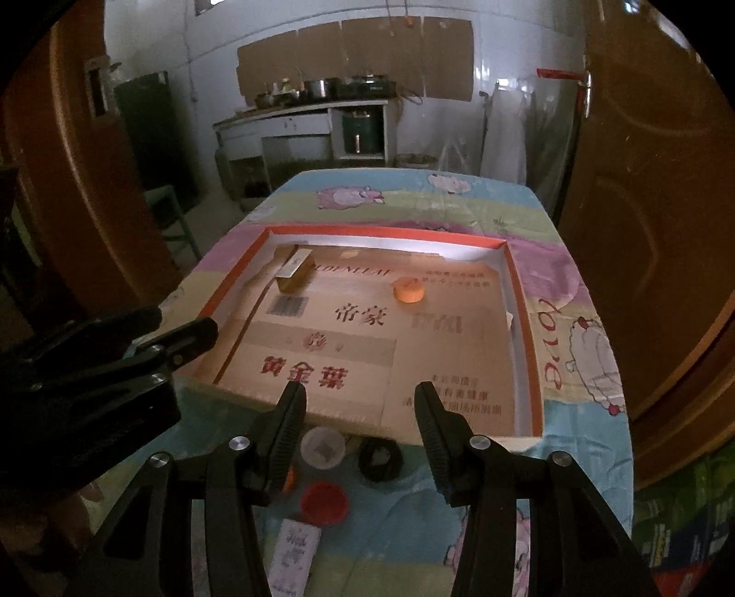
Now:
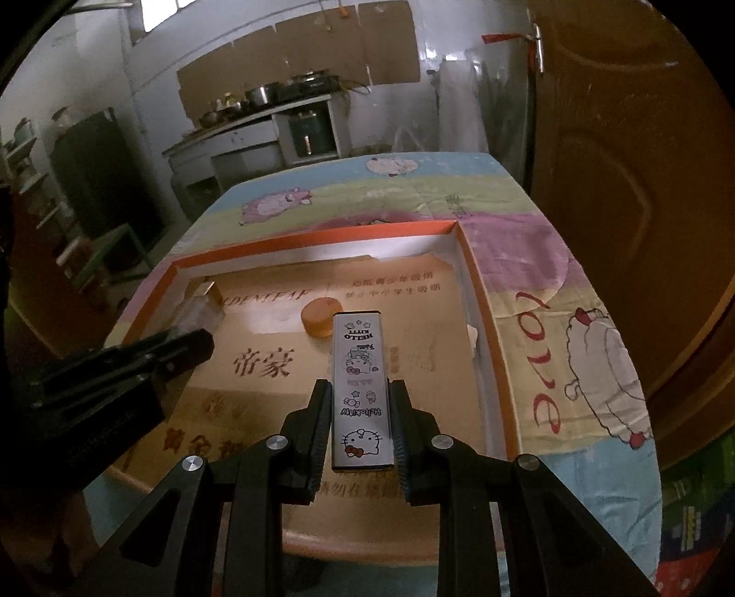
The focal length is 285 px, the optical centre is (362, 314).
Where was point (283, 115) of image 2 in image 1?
[338, 110]
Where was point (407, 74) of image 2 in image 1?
[460, 91]
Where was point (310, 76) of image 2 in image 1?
[370, 79]
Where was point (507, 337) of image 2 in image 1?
[530, 325]
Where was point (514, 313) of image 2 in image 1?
[536, 311]
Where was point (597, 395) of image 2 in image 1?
[587, 373]
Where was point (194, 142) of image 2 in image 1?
[246, 120]
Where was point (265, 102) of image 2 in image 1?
[323, 95]
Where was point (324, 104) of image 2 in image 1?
[379, 107]
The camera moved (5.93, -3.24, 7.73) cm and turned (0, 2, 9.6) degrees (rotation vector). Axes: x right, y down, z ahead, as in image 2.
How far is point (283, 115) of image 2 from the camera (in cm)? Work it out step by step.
Same point in image 1: (338, 110)
Lens distortion: too large to triangulate
Estimated depth ~ 127.5 cm
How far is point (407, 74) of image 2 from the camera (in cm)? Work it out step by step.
Same point in image 1: (460, 91)
Lens distortion: too large to triangulate
Estimated depth ~ 134.1 cm
